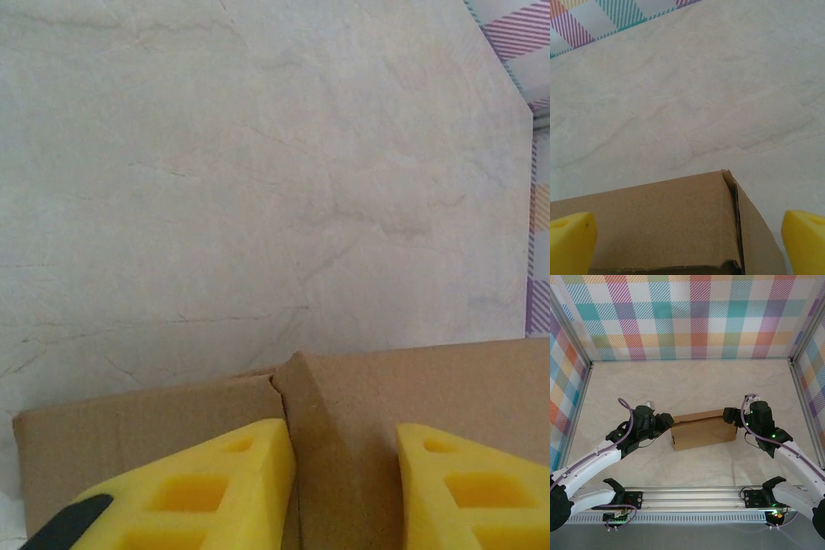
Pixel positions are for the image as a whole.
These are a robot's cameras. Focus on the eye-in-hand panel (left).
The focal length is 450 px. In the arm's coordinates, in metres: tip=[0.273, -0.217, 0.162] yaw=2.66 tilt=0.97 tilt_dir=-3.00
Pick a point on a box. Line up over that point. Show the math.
Box: pixel (430, 384)
Going straight down, the gripper lands at: (335, 446)
Error right in the image ≈ 0.038 m
Error up in the image ≈ 0.007 m
Image right, in the arm's axes = (cos(yaw), sin(yaw)) = (cos(2.66), sin(2.66)) = (-0.886, 0.463)
Image up, in the arm's axes = (-sin(yaw), cos(yaw)) = (-0.463, -0.886)
Move = error right * image right + error up * image up = 0.038 * (-0.886, 0.463) + 0.007 * (-0.463, -0.886) = (-0.037, 0.011) m
Goal = tip + move = (0.273, -0.217) + (-0.037, 0.011) = (0.236, -0.206) m
Length of the move = sqrt((-0.037)^2 + 0.011^2) = 0.039 m
Lined up before moving (within 0.02 m)? 0.039 >= 0.02, so no
